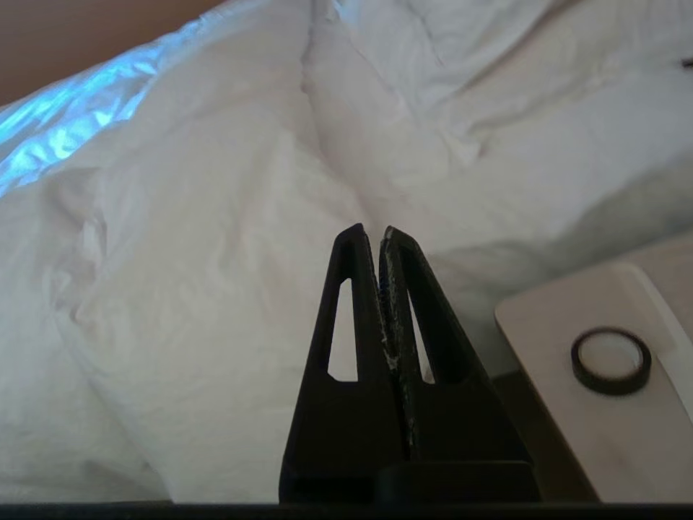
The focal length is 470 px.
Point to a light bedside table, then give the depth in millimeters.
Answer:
(621,438), 342 millimeters

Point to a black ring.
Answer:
(611, 359)

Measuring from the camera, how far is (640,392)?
36.0 centimetres

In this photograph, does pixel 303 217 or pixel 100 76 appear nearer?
pixel 303 217

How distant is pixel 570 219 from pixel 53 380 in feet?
1.827

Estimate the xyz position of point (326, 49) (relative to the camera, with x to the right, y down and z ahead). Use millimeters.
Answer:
(-44, -455, 1009)

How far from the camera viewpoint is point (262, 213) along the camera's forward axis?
18.53 inches

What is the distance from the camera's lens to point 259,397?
0.412 m

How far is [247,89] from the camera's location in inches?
25.49

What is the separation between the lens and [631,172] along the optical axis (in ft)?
1.525

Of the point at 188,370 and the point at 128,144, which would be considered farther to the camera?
the point at 128,144

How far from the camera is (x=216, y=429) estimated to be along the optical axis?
16.33 inches

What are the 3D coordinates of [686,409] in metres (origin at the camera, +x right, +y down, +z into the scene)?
(0.251, 0.110, 0.341)

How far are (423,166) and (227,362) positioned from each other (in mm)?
307

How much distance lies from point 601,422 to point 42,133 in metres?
1.384

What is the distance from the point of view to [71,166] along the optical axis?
77.6cm

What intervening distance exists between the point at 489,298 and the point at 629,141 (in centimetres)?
21.5

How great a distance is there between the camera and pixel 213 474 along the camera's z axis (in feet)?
1.377

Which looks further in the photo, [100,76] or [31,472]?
[100,76]
